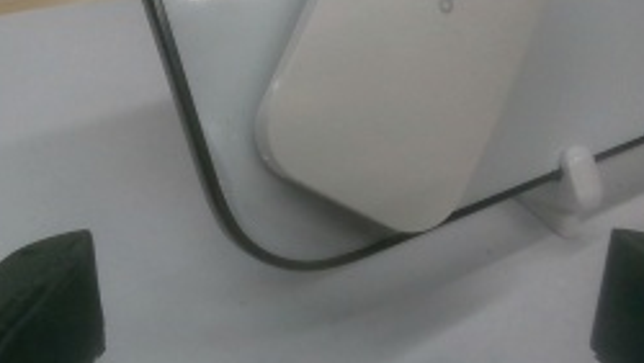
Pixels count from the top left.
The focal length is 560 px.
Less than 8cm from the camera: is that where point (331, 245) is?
Nope.
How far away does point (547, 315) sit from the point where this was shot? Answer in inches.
7.6in.
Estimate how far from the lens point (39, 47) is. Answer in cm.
31.4cm.
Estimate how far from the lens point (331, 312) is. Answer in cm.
19.0cm.
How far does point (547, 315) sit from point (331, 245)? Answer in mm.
81mm.
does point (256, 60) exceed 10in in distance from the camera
Nope.
